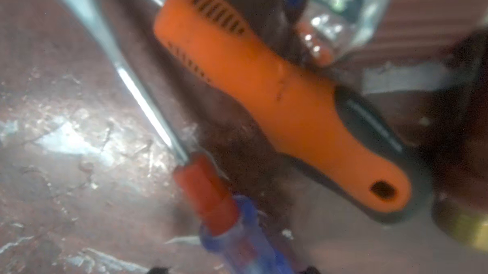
[request] Planning a pinch grasp: is the orange handle at pixel (320, 124) narrower than the 3.6 centimetres finger gap? Yes or no?
[reply] Yes.
[request] Can u tell how long the orange handle at pixel (320, 124) is
Roughly is fine. Reply in plain English.
[reply] The span of the orange handle at pixel (320, 124) along its longest direction is 8 centimetres.
